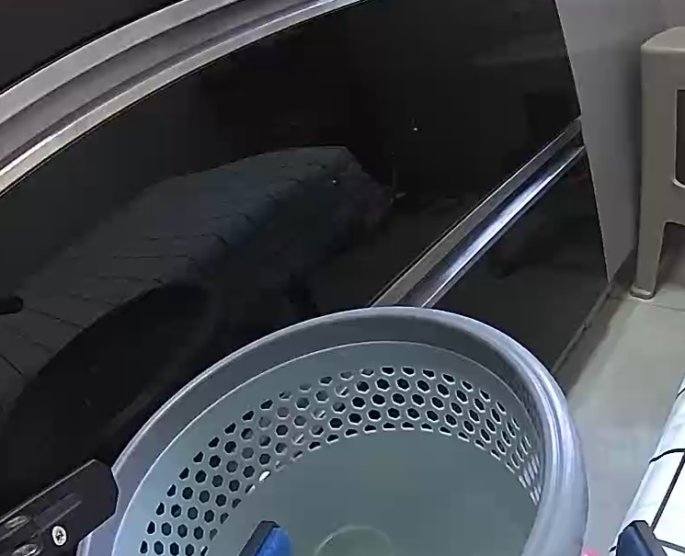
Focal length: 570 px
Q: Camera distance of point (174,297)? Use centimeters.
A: 36.8 cm
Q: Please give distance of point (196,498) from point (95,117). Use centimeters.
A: 24.8 cm
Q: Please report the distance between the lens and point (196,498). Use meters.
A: 0.342 m
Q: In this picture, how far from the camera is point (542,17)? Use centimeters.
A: 62.7 cm
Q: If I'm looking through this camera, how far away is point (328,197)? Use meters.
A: 0.447 m
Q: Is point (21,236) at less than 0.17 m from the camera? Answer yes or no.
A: No
